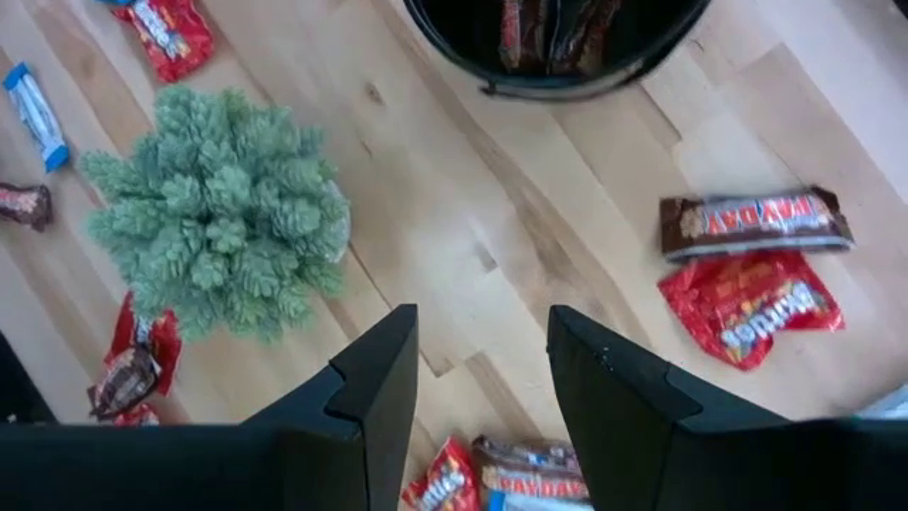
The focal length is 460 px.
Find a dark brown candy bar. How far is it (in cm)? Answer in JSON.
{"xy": [714, 226], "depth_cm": 27.2}
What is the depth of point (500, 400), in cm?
33.8
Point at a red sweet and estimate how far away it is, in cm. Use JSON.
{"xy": [742, 297], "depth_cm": 28.0}
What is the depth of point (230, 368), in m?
0.392
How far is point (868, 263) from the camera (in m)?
0.272
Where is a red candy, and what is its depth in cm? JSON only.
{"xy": [175, 34], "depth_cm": 35.3}
